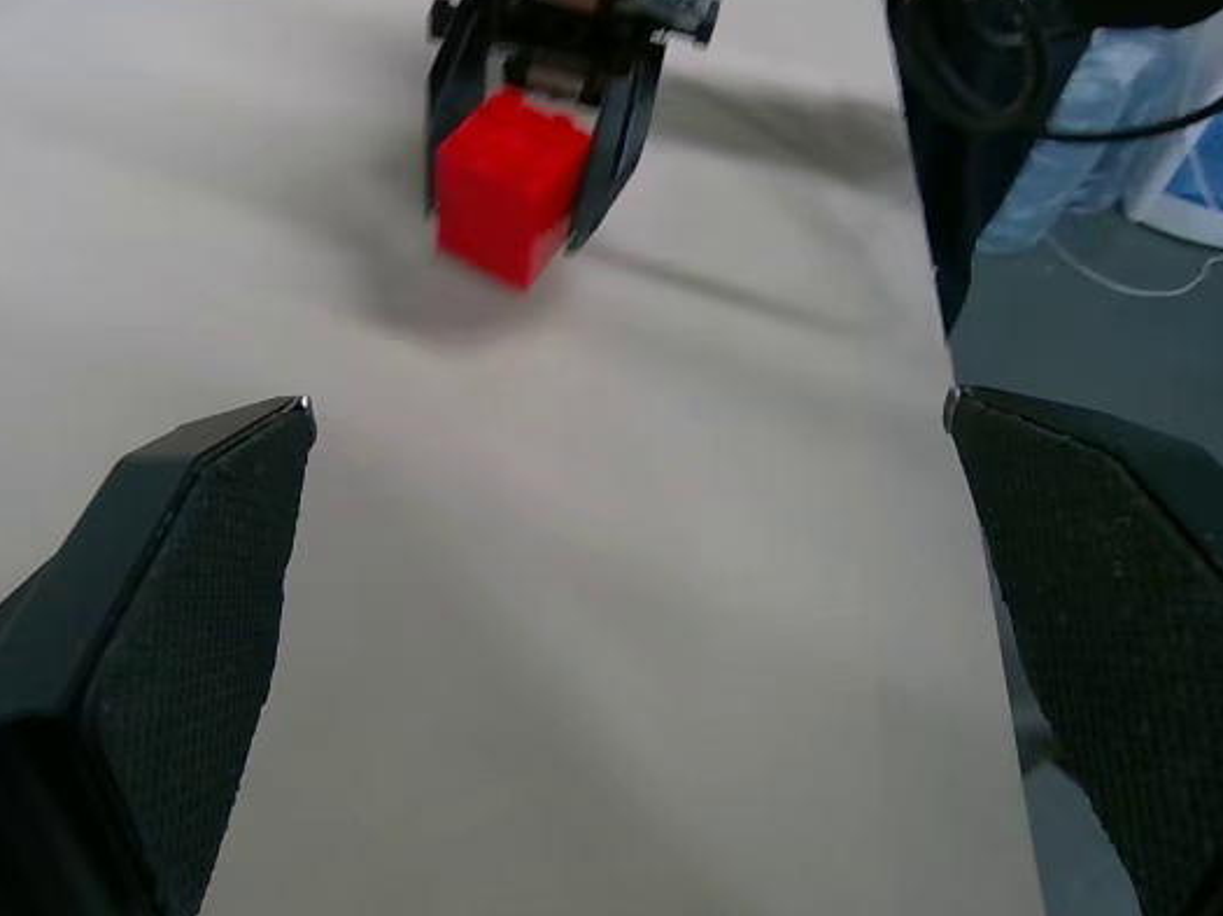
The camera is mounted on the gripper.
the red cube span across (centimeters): 4
